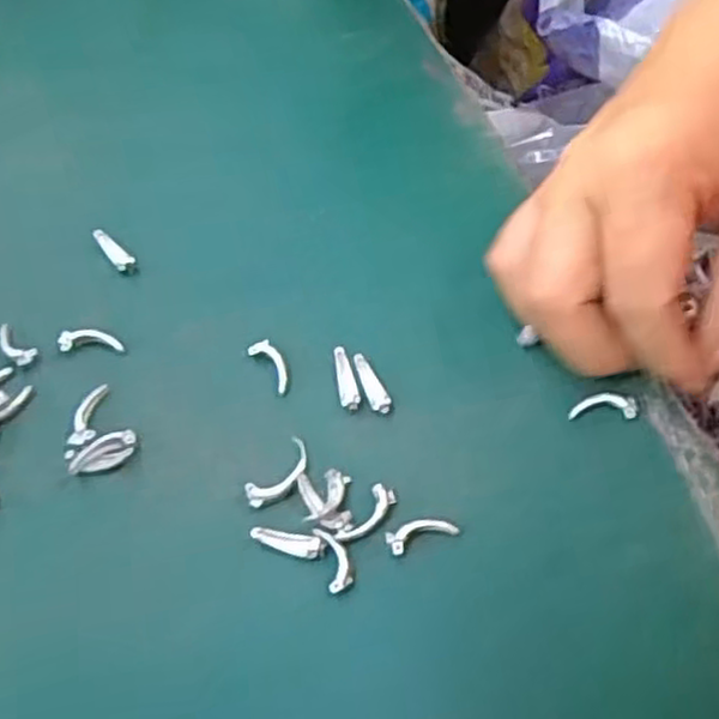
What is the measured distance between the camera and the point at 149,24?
382 mm

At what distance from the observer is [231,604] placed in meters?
0.25

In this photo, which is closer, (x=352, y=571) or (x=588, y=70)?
(x=352, y=571)

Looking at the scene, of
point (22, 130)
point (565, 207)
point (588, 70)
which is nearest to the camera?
point (565, 207)

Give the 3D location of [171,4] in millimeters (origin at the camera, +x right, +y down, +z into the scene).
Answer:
(-84, -163, 385)

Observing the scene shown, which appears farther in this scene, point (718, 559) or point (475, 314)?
point (475, 314)

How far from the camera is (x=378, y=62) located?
1.126ft

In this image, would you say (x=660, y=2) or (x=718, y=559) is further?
(x=660, y=2)

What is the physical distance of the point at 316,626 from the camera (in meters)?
0.24

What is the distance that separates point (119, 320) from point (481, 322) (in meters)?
0.12

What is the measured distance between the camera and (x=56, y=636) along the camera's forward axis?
9.96 inches

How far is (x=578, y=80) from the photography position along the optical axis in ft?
2.17

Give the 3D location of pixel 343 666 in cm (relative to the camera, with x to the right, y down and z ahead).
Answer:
(-0.2, 7.9, 23.6)

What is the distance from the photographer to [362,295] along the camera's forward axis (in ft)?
0.95

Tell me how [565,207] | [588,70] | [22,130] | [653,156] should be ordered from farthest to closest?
1. [588,70]
2. [22,130]
3. [565,207]
4. [653,156]

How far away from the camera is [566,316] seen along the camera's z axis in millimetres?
239

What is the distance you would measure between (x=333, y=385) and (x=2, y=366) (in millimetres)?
107

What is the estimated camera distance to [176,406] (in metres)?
0.28

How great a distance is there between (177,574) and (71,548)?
1.30 inches

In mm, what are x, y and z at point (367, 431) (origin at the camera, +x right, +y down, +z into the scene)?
(4, 21, 265)

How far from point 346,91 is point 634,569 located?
0.21 meters

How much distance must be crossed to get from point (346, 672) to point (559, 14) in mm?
554

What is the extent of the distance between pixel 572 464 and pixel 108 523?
13.6 centimetres
